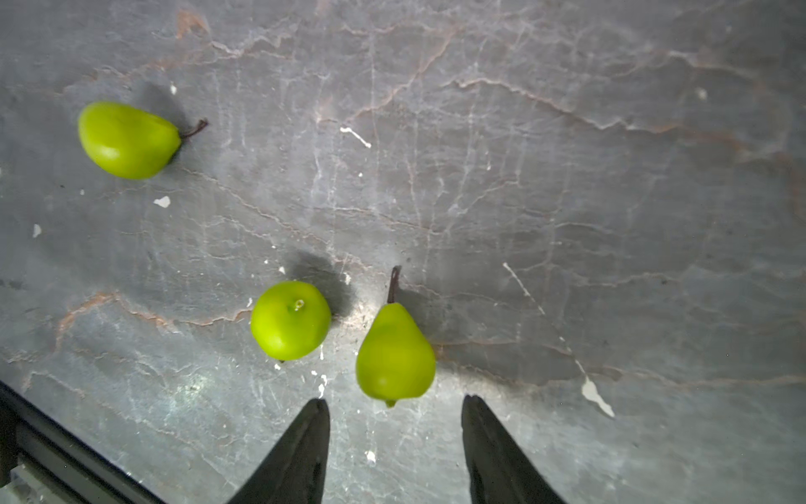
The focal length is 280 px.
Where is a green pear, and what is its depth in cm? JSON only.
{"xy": [130, 140], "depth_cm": 12.4}
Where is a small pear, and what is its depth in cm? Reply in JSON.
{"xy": [396, 363], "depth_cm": 10.0}
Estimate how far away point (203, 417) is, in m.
0.169
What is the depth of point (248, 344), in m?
0.151
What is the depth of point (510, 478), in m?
0.061
